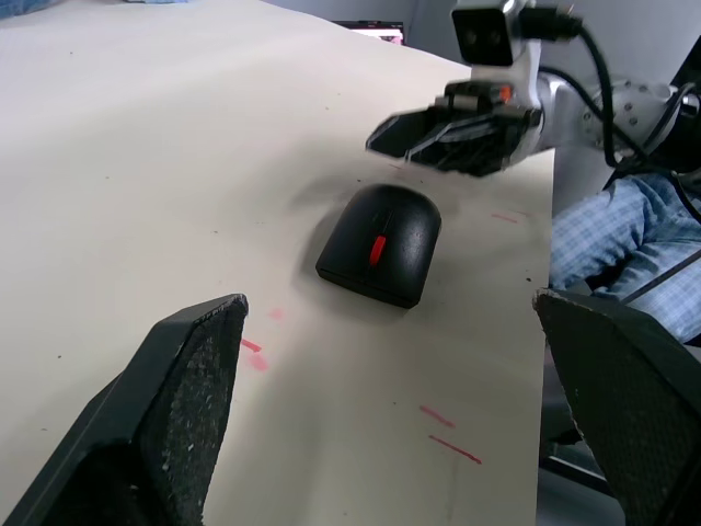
closer one (the surface at [347, 454], the surface at [662, 261]): the surface at [347, 454]
dist the surface at [347, 454] to the surface at [338, 370]: 0.038m
the surface at [628, 406] depth from viewpoint: 0.070m
range the surface at [312, 204] to the surface at [462, 274]: 0.112m
d_depth(the surface at [462, 274], the surface at [338, 370]): 0.075m
the surface at [540, 305] vs the surface at [312, 204] nearer: the surface at [540, 305]
